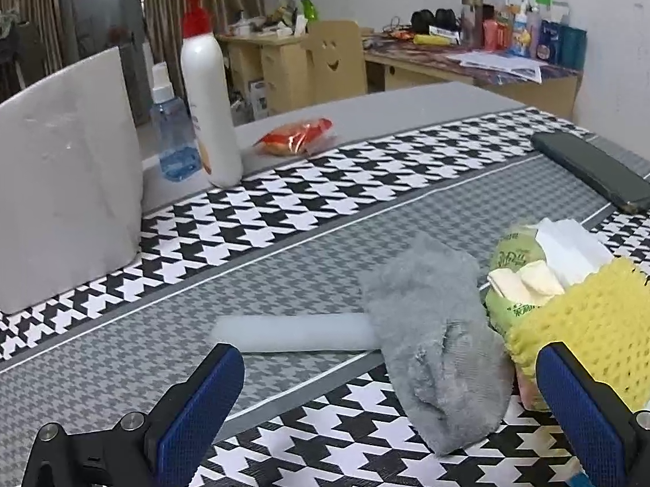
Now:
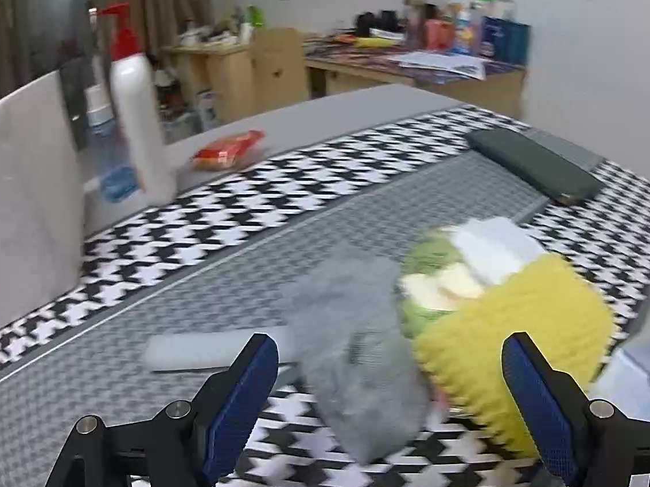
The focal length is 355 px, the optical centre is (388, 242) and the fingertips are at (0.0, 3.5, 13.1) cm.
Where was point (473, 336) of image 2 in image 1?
[560, 330]
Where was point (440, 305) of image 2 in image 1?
[525, 300]
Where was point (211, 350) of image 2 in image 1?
[285, 334]
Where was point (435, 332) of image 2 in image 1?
[528, 324]
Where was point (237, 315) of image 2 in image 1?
[312, 300]
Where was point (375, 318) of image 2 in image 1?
[457, 310]
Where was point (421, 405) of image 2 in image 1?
[502, 398]
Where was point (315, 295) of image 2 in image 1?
[395, 284]
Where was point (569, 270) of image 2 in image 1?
[638, 275]
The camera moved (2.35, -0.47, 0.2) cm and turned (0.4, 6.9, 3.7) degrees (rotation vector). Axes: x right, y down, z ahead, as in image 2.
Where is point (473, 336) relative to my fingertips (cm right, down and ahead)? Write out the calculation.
Same point in image 1: (560, 330)
Lens distortion: too large to triangulate
Depth ≈ 13.3 cm
Right of the camera ≈ 3.3 cm
Down from the camera ≈ 3.7 cm
From the fingertips = (right, down, depth) − fingertips = (3.3, 3.7, 13.3) − (0.0, 3.5, 13.1) = (3.3, 0.2, 0.2) cm
Between the fingers? maybe
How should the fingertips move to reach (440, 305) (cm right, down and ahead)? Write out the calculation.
Same point in image 1: (525, 300)
Lens distortion: too large to triangulate
Depth ≈ 16.5 cm
Right of the camera = (x − centre x) × depth ÷ focal length = (440 − 388) × 16.5 ÷ 355 = 2.4 cm
Down from the camera = (y − centre y) × depth ÷ focal length = (305 − 242) × 16.5 ÷ 355 = 2.9 cm
From the fingertips = (right, down, depth) − fingertips = (2.4, 2.9, 16.5) − (0.0, 3.5, 13.1) = (2.4, -0.6, 3.4) cm
Between the fingers? no
